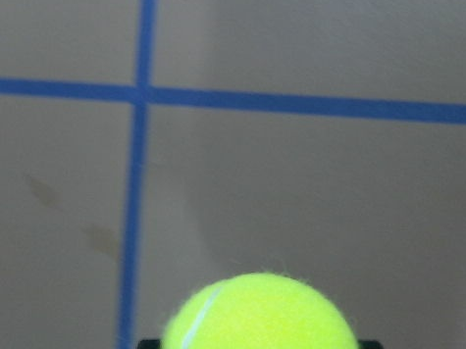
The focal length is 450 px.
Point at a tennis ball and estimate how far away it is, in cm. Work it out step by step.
Position in the image: (249, 310)
Opposite edges: (179, 311), (338, 311)
Span in the image = 338 - 179 = 159 px
Real span ≈ 5.0 cm
Depth = focal length * real span / span in the image = 450 * 5.0 / 159 = 14.2 cm
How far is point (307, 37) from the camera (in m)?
0.24
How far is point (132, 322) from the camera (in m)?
0.25
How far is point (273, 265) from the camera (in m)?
0.24
